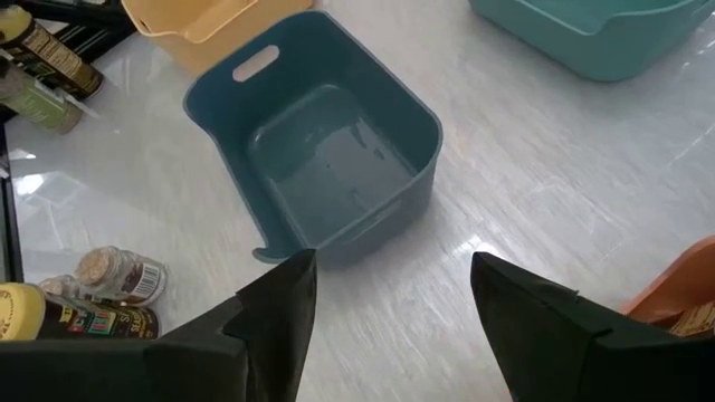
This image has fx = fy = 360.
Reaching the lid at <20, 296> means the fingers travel 220 millimetres left, 74 millimetres down and 88 millimetres forward.
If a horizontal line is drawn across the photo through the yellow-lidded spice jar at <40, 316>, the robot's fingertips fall above it.
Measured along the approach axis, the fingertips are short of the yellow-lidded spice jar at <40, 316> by 85 millimetres.
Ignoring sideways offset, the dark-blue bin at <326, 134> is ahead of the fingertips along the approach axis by 247 millimetres.
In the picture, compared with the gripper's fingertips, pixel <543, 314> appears lower.
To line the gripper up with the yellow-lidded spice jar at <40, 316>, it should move 209 millimetres left and 87 millimetres down.
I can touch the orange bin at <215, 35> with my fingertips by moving 168 millimetres left, 88 millimetres up and 321 millimetres forward.
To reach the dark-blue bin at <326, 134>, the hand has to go left.
